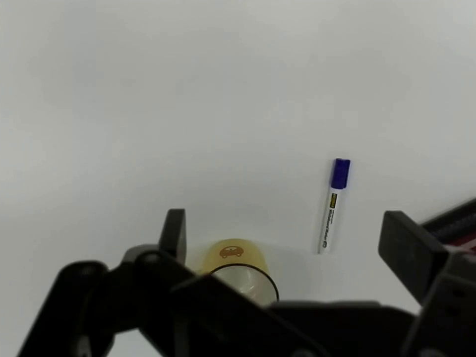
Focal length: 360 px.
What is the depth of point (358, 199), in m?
0.478
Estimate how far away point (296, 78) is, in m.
0.440
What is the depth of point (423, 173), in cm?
46.9
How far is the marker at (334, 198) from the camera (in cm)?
48.3
